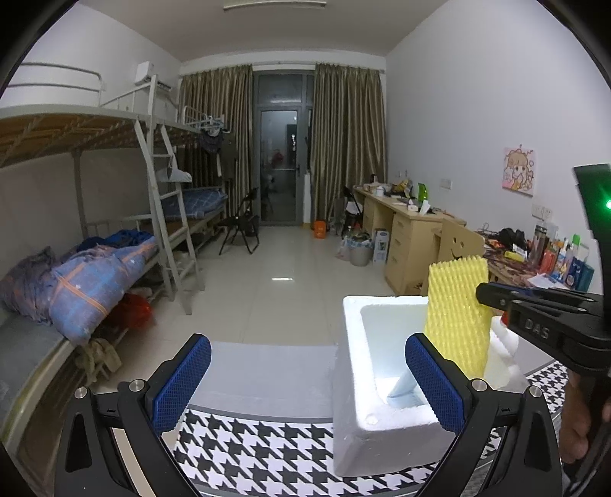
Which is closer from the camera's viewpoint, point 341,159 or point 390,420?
point 390,420

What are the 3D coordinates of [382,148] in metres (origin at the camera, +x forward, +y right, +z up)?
(3.210, 1.163, 1.838)

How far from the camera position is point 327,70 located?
105.64 inches

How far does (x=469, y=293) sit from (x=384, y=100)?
4.010 meters

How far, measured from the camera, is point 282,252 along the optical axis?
2813mm

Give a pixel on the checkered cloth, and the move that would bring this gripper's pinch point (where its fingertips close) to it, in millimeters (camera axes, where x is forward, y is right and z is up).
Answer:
(267, 443), offset (107, -52, -194)

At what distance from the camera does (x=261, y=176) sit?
3535mm

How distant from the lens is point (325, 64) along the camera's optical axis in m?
2.632

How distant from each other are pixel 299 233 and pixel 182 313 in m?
2.238

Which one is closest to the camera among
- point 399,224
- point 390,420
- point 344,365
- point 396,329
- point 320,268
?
point 390,420

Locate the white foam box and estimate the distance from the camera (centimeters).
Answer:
(357, 387), 15.9 centimeters

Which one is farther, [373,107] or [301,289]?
[373,107]

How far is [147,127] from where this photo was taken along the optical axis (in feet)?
3.782

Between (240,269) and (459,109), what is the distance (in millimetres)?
2680

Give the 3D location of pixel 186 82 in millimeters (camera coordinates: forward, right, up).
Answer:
(2567, -1973, 3004)

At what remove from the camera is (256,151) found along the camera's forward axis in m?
3.314

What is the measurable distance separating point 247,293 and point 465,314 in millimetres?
1918

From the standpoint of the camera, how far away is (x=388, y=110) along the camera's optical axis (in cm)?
291.8

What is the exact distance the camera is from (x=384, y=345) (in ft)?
0.930
